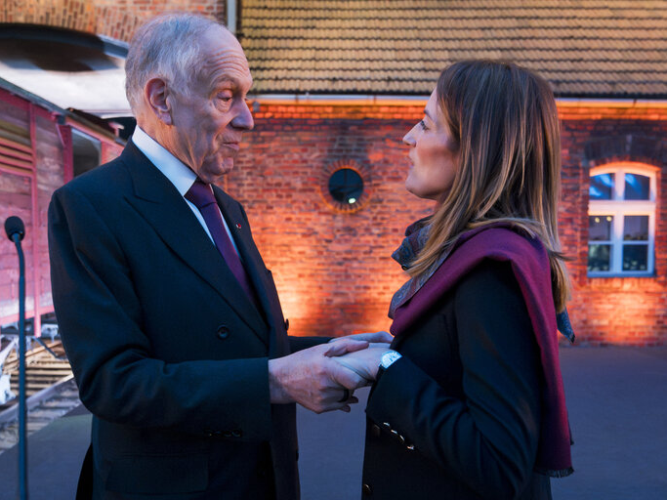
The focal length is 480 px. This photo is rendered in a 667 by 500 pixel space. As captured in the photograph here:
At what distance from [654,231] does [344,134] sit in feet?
18.0

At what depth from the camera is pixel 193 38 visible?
1.38 m

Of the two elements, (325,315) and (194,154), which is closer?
(194,154)

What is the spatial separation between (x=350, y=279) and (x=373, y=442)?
6.47 metres

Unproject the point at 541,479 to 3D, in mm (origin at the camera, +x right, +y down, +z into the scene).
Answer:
(556, 613, 1311)

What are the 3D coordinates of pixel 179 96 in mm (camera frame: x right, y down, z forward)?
(-452, -450, 1401)

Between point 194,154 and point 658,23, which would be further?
point 658,23

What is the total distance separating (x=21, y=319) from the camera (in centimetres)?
239

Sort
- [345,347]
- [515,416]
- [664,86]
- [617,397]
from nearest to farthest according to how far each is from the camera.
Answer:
[515,416] < [345,347] < [617,397] < [664,86]

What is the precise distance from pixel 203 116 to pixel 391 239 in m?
6.54

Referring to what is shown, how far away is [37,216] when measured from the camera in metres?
6.05

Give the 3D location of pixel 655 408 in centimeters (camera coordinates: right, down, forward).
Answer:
(356, 176, 545)

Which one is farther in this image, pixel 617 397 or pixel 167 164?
pixel 617 397

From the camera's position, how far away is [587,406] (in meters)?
5.48

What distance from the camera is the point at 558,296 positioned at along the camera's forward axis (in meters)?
1.33

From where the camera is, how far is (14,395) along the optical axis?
19.6ft

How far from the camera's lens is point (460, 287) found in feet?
3.69

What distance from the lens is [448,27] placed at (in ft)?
26.8

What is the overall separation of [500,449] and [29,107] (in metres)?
6.65

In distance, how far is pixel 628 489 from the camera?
12.4 feet

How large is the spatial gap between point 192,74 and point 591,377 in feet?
22.1

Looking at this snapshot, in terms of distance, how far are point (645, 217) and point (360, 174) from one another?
5029mm

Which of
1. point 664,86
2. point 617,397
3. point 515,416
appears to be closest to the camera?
point 515,416
